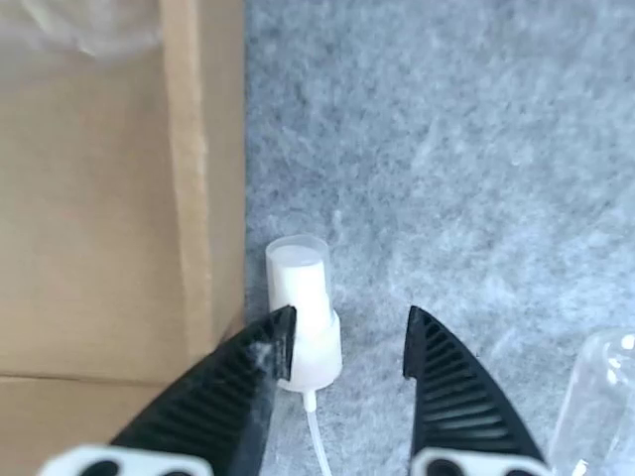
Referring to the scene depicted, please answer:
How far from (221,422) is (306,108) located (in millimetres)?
73

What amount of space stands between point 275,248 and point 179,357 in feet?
0.174

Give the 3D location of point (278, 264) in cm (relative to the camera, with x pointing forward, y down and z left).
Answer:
(12.2, 0.7, 1.4)

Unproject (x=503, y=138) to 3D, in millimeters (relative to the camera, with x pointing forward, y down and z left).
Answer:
(112, -25, -43)

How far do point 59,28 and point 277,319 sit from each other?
0.086 metres

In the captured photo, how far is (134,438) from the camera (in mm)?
82

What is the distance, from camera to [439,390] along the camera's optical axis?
93 mm

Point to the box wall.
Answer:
[189, 198]

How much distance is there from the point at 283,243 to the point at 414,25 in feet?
0.210

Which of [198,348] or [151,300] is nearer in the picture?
[198,348]

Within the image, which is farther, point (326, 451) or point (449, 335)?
point (326, 451)

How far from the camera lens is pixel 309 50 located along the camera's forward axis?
0.104 m

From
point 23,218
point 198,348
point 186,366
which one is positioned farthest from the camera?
point 186,366

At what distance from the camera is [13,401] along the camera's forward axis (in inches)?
5.57

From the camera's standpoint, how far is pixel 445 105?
109mm

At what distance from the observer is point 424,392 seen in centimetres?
9.3

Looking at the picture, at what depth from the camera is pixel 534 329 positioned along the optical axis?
138mm

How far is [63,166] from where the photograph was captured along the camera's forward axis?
0.118 metres
